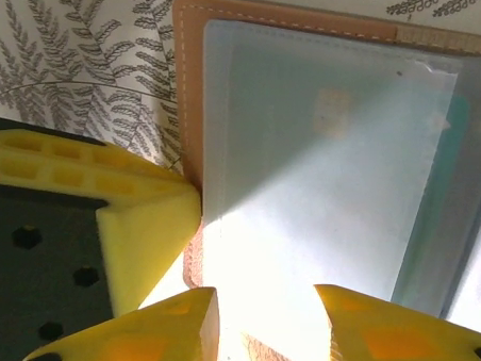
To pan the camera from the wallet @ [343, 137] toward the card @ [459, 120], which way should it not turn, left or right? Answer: left
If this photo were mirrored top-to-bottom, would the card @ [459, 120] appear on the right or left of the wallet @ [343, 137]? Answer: right
